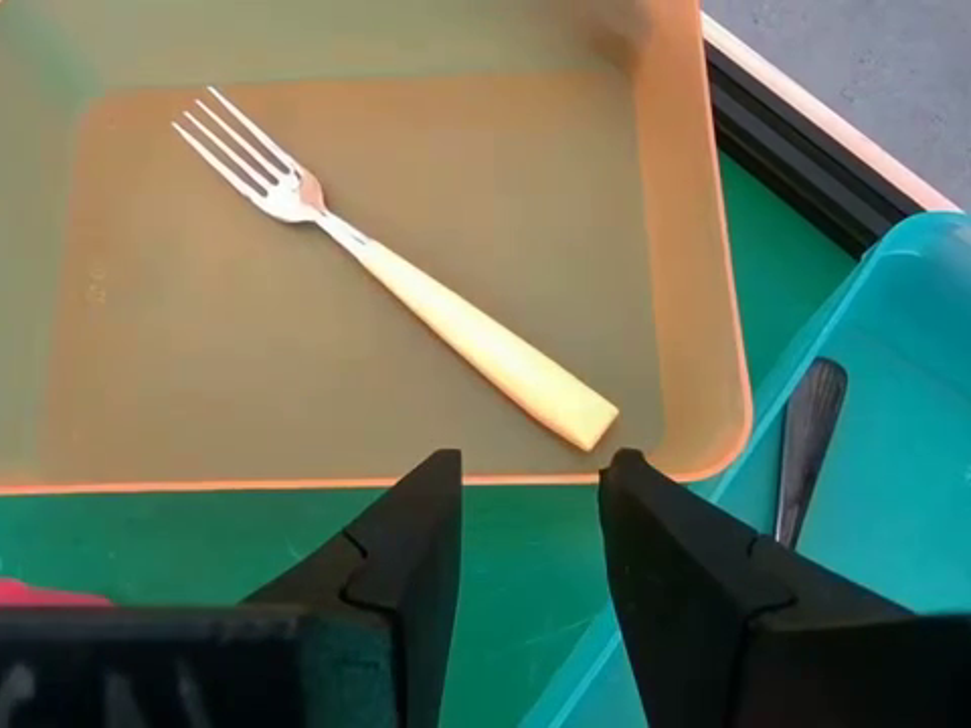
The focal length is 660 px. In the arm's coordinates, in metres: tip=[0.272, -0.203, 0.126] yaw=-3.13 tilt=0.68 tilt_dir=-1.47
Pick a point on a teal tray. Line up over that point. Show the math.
Teal tray: at (957, 516)
Spot straight below the gripper: (527, 531)
Gap right in the picture ≈ 0.146 m
Gap up in the picture ≈ 0.003 m
Picture right, in the arm's axes = (cos(yaw), sin(yaw)) = (cos(-3.13), sin(-3.13)) = (-1.000, -0.012)
Picture up, in the arm's axes = (-sin(yaw), cos(yaw)) = (0.012, -1.000)
Move = gap right × picture right + gap up × picture up = 0.146 × (-1.000, -0.012) + 0.003 × (0.012, -1.000) = (-0.146, -0.005) m
Target = tip + move = (0.272, -0.203) + (-0.146, -0.005) = (0.126, -0.208) m
Distance to move = √((-0.146)² + (-0.005)²) = 0.146 m
Lined up before moving (within 0.02 m)? 0.146 ≥ 0.02, so no
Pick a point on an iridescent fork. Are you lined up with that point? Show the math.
Iridescent fork: at (270, 178)
Spot straight below the gripper: (527, 531)
Gap right in the picture ≈ -0.101 m
Gap up in the picture ≈ 0.139 m
Picture right, in the arm's axes = (cos(yaw), sin(yaw)) = (cos(-3.13), sin(-3.13)) = (-1.000, -0.012)
Picture up, in the arm's axes = (-sin(yaw), cos(yaw)) = (0.012, -1.000)
Move = gap right × picture right + gap up × picture up = -0.101 × (-1.000, -0.012) + 0.139 × (0.012, -1.000) = (0.103, -0.138) m
Target = tip + move = (0.272, -0.203) + (0.103, -0.138) = (0.375, -0.341) m
Distance to move = √(0.103² + (-0.138)²) = 0.172 m
Lined up (within 0.02 m)? 0.172 ≥ 0.02, so no
